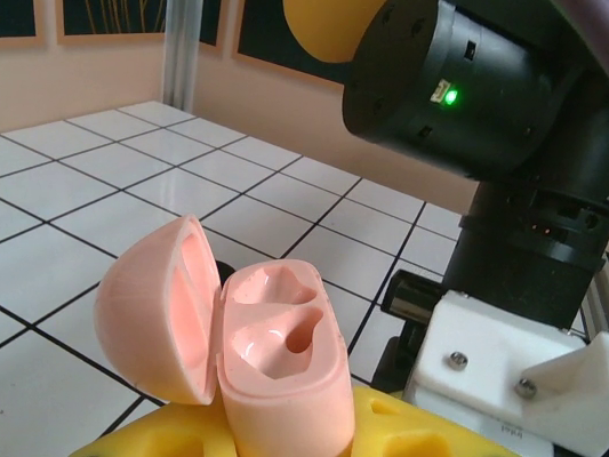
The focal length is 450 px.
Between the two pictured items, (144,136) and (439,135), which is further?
(144,136)

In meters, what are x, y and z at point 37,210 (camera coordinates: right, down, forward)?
(-0.259, -0.017, 0.423)

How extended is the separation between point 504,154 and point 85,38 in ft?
2.073

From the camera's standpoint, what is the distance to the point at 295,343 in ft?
0.260

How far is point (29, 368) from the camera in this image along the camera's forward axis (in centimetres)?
27.4

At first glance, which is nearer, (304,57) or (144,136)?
(144,136)

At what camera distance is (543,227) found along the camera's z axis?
184 millimetres

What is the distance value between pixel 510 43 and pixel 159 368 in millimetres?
154

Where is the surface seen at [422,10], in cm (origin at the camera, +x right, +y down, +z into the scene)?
(3.9, -7.1, 15.3)

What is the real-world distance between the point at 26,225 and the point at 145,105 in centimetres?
41.7

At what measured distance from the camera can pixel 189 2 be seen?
754mm

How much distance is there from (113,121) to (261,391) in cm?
69.2

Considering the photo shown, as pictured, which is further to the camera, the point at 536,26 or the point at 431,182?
the point at 431,182

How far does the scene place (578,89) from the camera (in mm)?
178

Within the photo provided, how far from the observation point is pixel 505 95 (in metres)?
0.158

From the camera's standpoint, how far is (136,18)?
2.280 ft

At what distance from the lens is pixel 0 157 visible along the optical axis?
1.626 feet
